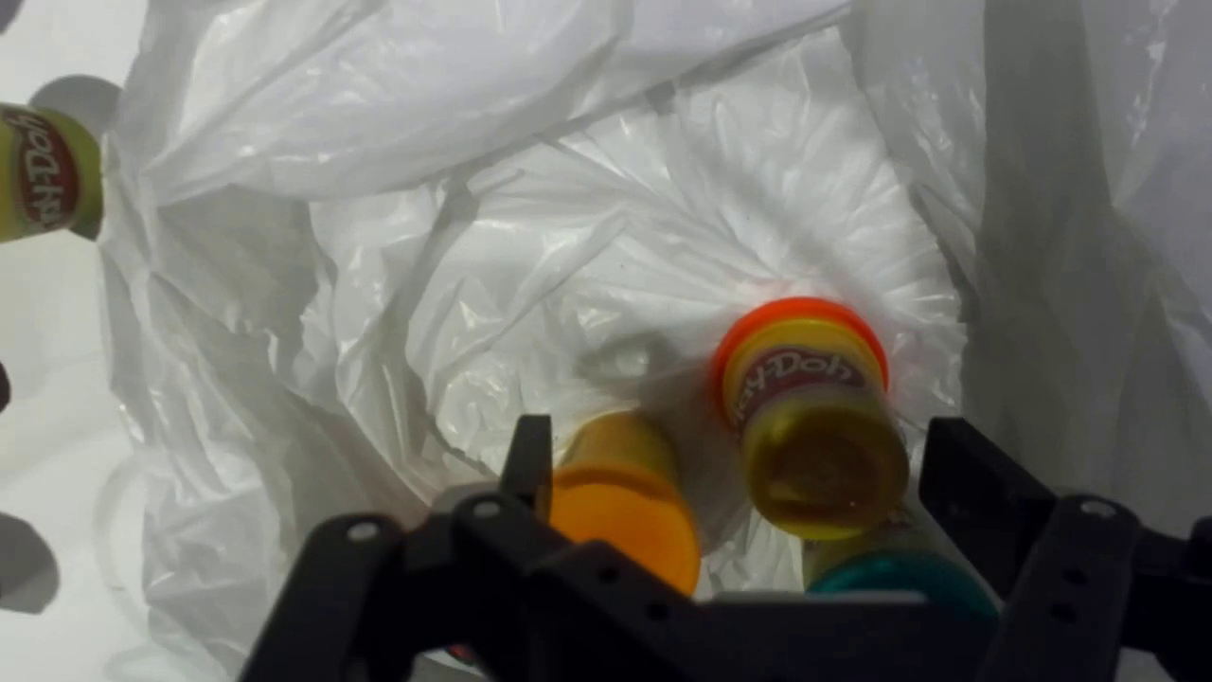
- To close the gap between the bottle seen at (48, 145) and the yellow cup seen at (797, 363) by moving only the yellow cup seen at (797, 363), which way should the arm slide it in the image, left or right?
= left
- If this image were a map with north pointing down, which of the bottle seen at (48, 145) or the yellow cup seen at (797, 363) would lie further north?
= the yellow cup
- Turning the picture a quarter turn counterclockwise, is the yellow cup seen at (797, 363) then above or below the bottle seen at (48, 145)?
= above
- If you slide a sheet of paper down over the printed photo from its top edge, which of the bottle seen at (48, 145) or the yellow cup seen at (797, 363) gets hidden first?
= the bottle
